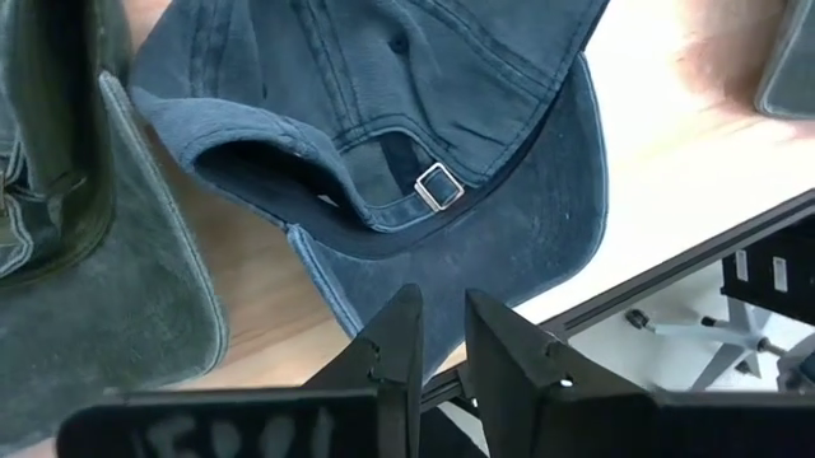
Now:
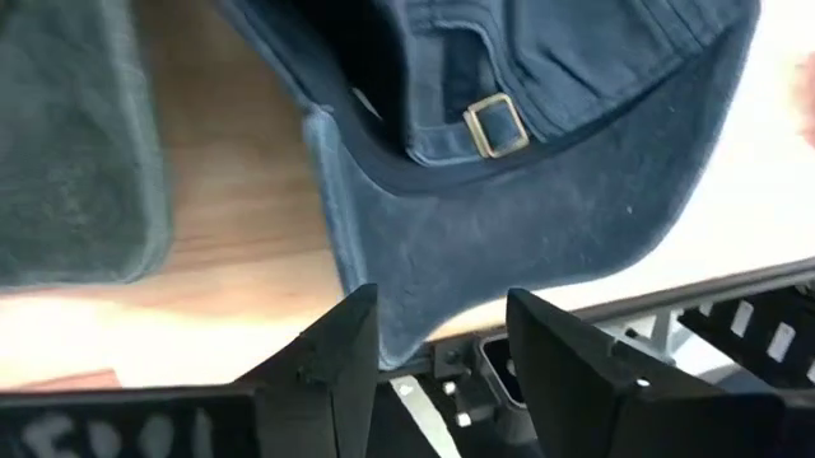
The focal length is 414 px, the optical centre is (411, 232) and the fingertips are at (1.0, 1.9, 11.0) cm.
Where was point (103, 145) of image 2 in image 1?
[176, 282]
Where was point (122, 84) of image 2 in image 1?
[182, 243]
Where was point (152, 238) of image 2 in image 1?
[217, 335]
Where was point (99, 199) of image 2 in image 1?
[179, 318]
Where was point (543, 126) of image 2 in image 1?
[471, 177]
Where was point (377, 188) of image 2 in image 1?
[354, 259]
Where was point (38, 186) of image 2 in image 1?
[140, 320]
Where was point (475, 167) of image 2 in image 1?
[432, 221]
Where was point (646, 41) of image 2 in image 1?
[518, 100]
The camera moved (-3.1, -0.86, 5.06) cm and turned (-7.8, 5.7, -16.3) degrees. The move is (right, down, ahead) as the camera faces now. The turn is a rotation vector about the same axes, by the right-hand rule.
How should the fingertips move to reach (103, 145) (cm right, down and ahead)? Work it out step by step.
Match in image 1: (176, 282)
Lens distortion: small
With the camera's turn undone = (176, 282) rotated by (7.8, -5.7, 16.3) degrees = (121, 149)
Shift in x = 121 - 103 = 18 px
Pixels from centre = 121 - 411 = -290 px
Depth = (focal length × move right - pixels from centre × move ahead) / shift = (414 × (-3.1) - (-290) × 5.06) / 18 = (-1283.4 - (-1467.4)) / 18 = 184 / 18 = 10.2 cm
Right of the camera = (x - centre x) × depth / focal length = (103 - 411) × 10.2 / 414 = -7.6 cm
Down from the camera = (y - centre y) × depth / focal length = (145 - 232) × 10.2 / 414 = -2.1 cm
Offset = (right, down, depth) - fingertips = (-7.6, -2.1, 10.2) - (1.0, 1.9, 11.0) = (-8.6, -4.0, -0.8) cm
If I closed now, would that point be between the fingertips? no
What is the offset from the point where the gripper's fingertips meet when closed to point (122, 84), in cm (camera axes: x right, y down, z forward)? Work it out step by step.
Match in image 1: (182, 243)
Lens distortion: small
With the camera's turn undone = (182, 243) rotated by (7.8, -5.7, 16.3) degrees = (136, 110)
Shift in y = 110 - 84 = 26 px
Pixels from centre = 110 - 232 = -122 px
Depth = (focal length × move down - pixels from centre × move ahead) / shift = (414 × (-0.86) - (-122) × 5.06) / 26 = (-356.04 - (-617.32)) / 26 = 261.28 / 26 = 10.0 cm
Right of the camera = (x - centre x) × depth / focal length = (122 - 411) × 10.0 / 414 = -7.0 cm
Down from the camera = (y - centre y) × depth / focal length = (84 - 232) × 10.0 / 414 = -3.6 cm
Offset = (right, down, depth) - fingertips = (-7.0, -3.6, 10.0) - (1.0, 1.9, 11.0) = (-8.0, -5.5, -1.0) cm
If I closed now, would that point be between the fingertips? no
